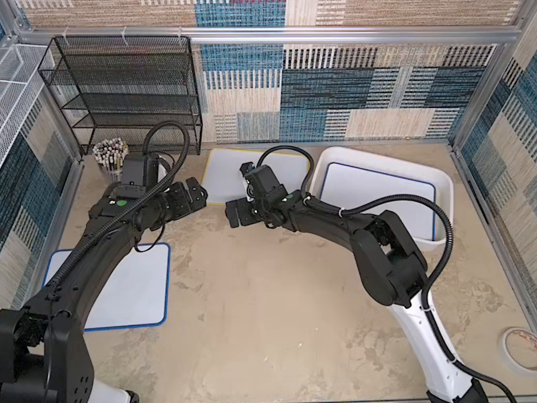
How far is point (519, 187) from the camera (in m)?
0.995
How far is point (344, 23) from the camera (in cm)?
97.0
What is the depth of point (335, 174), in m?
1.135
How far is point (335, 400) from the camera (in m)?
0.795
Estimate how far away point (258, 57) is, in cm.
104.5
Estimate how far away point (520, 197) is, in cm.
99.6
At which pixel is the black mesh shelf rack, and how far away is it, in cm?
(139, 90), 110.8 cm
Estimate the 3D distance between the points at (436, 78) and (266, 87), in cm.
47.2
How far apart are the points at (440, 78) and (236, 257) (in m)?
0.745
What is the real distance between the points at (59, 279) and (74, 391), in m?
0.128
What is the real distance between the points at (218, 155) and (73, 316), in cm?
79.4
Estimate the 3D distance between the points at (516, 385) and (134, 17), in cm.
115.6
